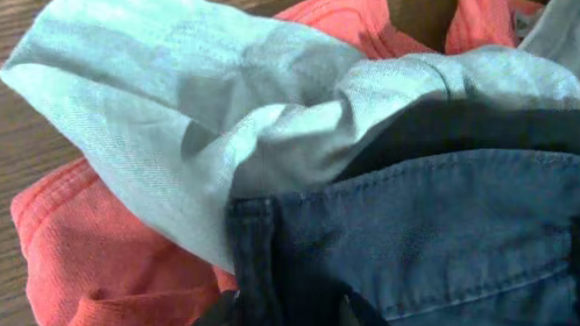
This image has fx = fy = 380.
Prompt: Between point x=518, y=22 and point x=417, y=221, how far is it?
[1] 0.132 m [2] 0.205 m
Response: [1]

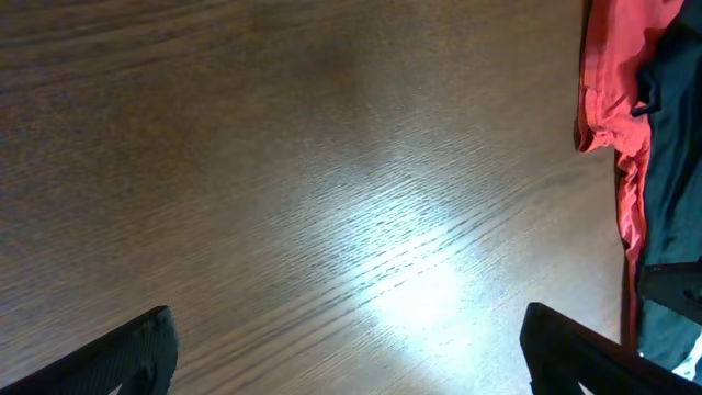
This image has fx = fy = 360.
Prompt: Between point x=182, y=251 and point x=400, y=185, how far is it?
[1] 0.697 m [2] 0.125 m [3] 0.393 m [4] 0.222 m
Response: [2]

